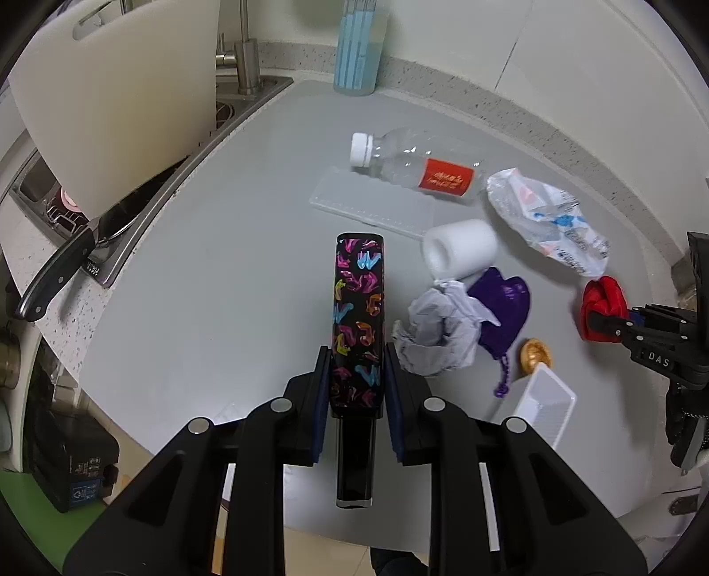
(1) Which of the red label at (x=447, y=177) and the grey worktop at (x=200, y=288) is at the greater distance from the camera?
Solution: The red label
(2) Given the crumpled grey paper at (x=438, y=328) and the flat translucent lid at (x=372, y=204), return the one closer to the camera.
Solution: The crumpled grey paper
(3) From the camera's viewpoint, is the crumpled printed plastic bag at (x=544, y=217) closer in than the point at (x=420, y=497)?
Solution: No
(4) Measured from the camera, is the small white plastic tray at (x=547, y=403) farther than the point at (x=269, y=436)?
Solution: Yes
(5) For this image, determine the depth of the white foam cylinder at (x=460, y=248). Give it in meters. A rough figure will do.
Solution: 0.18 meters
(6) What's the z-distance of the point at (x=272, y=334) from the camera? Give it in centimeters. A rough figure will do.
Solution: 18 centimeters
